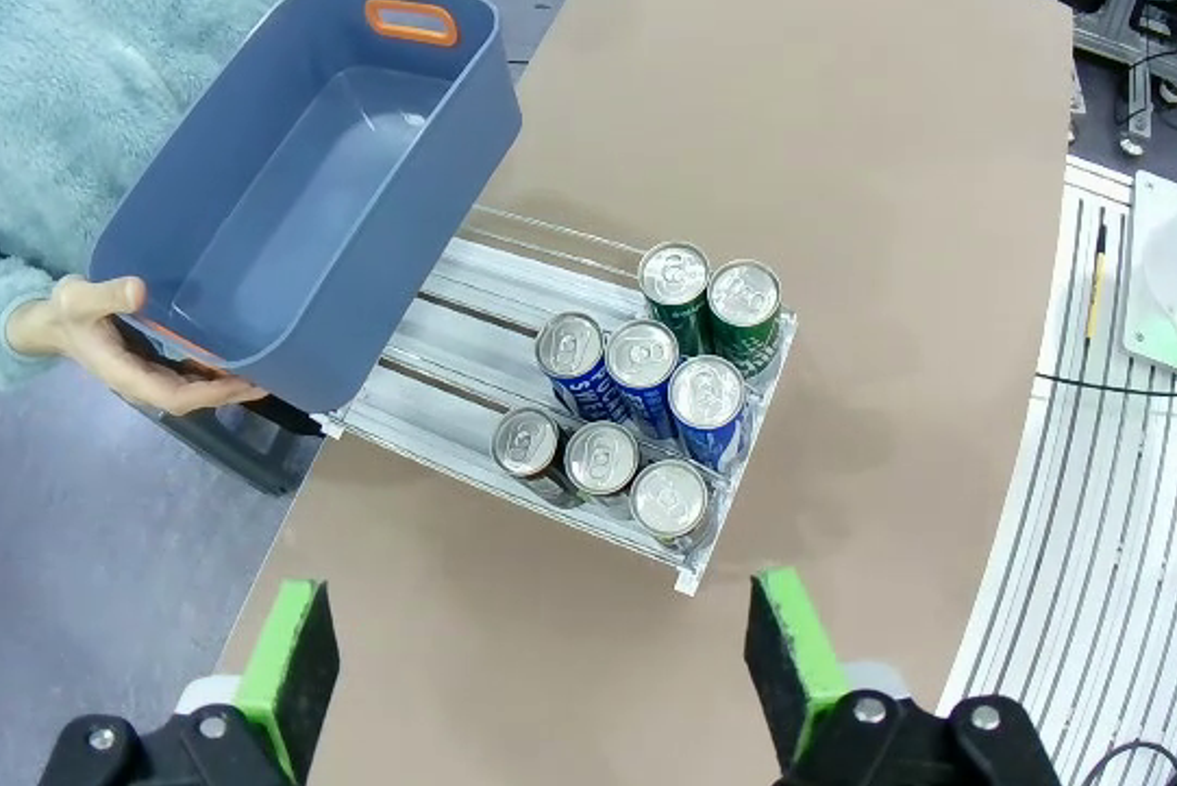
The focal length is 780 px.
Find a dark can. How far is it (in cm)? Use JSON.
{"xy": [642, 351], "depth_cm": 53.5}
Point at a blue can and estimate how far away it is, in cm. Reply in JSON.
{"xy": [571, 360], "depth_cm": 54.8}
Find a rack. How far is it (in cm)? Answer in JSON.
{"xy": [460, 366], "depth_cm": 72.2}
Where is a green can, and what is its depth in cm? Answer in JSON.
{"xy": [745, 290], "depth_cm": 53.4}
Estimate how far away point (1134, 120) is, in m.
1.46
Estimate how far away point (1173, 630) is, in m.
0.57
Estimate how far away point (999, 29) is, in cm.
72.6
